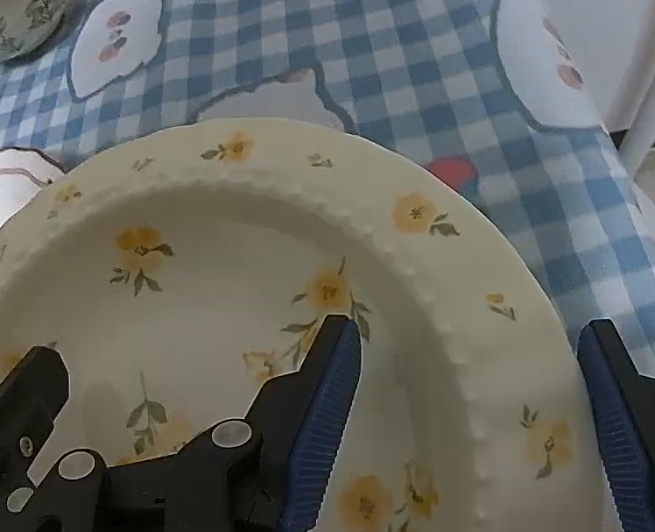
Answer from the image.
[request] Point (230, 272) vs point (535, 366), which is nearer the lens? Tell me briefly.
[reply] Point (535, 366) is closer.
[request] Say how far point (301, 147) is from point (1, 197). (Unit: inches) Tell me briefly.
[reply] Estimated: 7.9in.
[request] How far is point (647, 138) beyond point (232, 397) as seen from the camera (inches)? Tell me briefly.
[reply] 17.6in behind.
